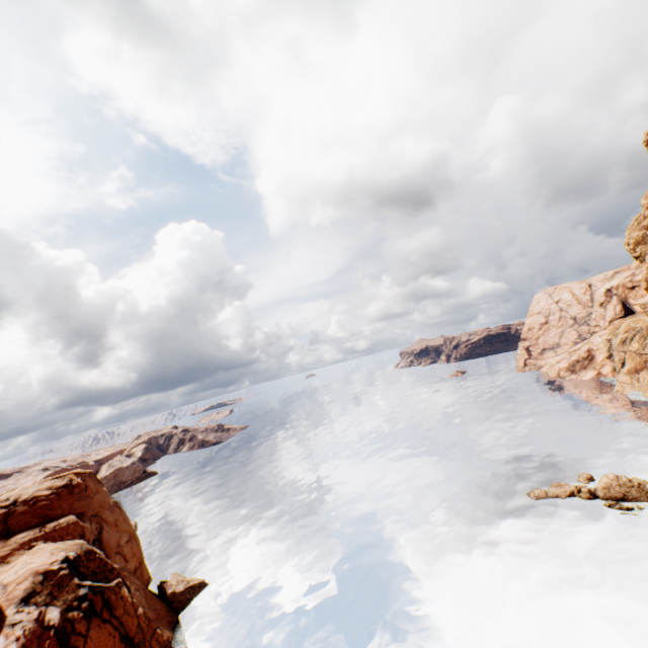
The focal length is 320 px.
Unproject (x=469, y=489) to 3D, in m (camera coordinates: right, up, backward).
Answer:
(22.83, -26.01, -50.91)

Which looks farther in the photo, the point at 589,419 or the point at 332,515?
the point at 589,419

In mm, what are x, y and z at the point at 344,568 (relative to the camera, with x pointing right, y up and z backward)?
(2603, -30659, -40625)

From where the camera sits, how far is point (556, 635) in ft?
85.9

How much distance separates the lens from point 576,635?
25781 mm

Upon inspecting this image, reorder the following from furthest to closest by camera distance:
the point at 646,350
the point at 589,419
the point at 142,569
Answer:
the point at 646,350, the point at 589,419, the point at 142,569

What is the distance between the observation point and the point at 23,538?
119ft

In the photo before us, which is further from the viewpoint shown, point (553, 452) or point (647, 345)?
point (647, 345)

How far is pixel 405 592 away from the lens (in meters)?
34.4

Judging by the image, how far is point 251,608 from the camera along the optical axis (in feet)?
125

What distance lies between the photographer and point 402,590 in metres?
34.8

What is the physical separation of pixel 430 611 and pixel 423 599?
1497 mm

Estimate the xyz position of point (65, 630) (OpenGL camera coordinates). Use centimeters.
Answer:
(-1863, -2205, -2333)

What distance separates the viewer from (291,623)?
34.4 m

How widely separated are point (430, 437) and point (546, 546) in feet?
139

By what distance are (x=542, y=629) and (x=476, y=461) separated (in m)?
34.3

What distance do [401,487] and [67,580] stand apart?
47.3m

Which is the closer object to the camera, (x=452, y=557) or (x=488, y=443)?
(x=452, y=557)

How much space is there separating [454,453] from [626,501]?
29.0 m

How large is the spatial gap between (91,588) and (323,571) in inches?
1016

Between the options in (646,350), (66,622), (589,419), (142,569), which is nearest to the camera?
(66,622)

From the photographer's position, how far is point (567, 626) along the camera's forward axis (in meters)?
26.7

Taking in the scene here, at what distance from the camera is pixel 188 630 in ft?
122
